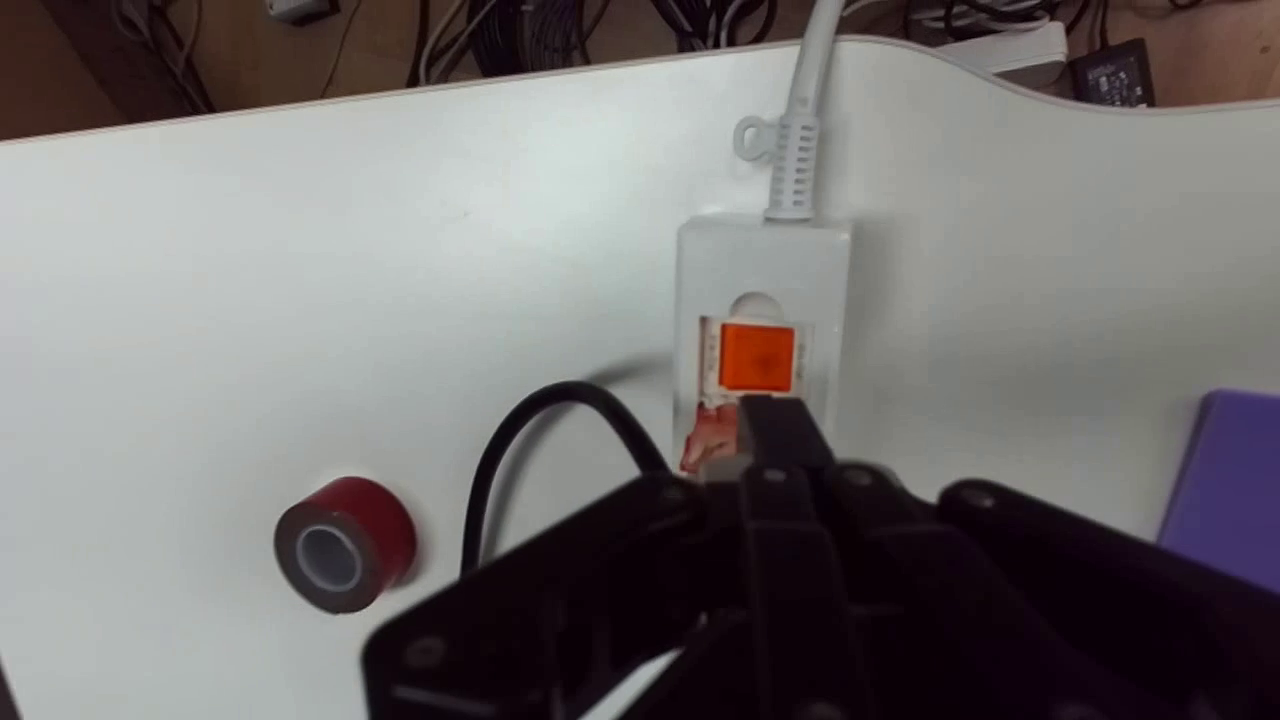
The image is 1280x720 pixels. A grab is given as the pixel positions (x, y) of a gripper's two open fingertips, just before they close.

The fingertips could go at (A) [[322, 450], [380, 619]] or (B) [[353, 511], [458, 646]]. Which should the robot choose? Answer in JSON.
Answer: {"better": "A", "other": "finger_hits_object"}

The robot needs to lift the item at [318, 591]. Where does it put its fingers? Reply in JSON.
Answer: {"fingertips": [[298, 471], [410, 601]]}

